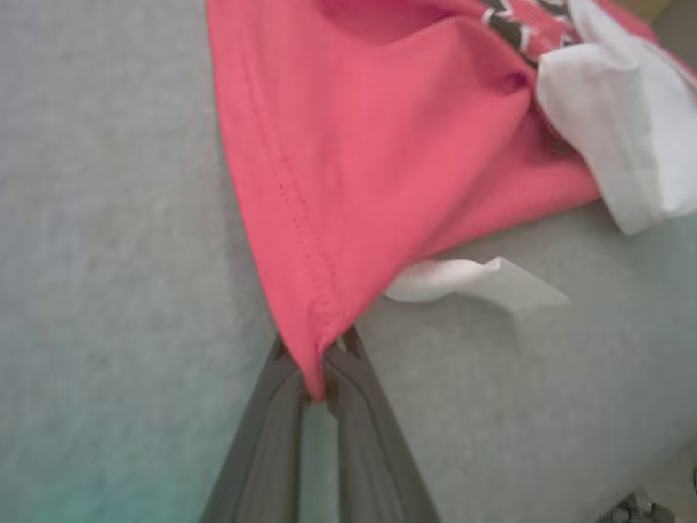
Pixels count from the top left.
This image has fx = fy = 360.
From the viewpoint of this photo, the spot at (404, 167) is 131 millimetres away.
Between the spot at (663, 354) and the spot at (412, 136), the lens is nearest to the spot at (412, 136).
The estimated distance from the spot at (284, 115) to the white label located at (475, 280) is 84 millimetres.
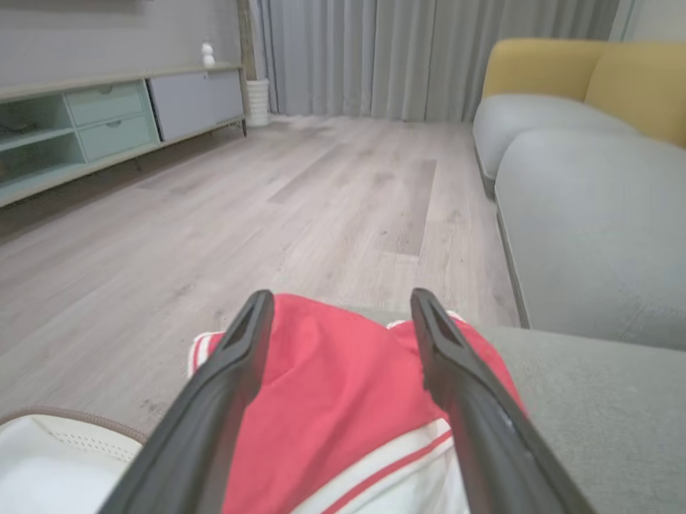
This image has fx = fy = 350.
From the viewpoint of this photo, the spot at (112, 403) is 689 millimetres away.
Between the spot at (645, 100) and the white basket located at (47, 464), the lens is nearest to the white basket located at (47, 464).
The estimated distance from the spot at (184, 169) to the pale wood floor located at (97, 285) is 1188 millimetres.
